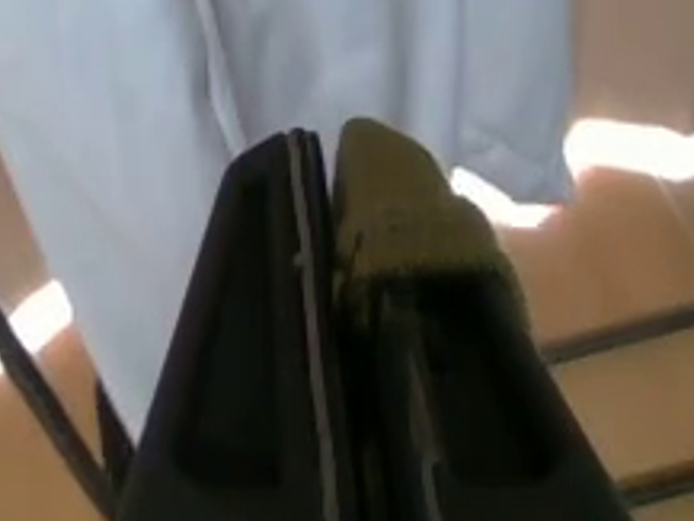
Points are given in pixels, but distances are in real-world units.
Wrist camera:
From the spot at (494, 33) to the spot at (391, 202) it is 24.1 inches.
From the spot at (631, 394) to the spot at (145, 206) it is 30.9 inches.
From the spot at (33, 330) to the spot at (503, 4) it is 28.2 inches.
The range offset of the spot at (494, 33) beyond the spot at (145, 206) is 12.7 inches.
From where the picture was taken, the spot at (631, 394) is about 41.6 inches away.
From where the picture was taken, the spot at (33, 330) is about 46.2 inches away.
Depth-wise, of the spot at (391, 202) and the spot at (55, 164), the nearer is the spot at (391, 202).
The depth at the spot at (503, 4) is 26.8 inches.
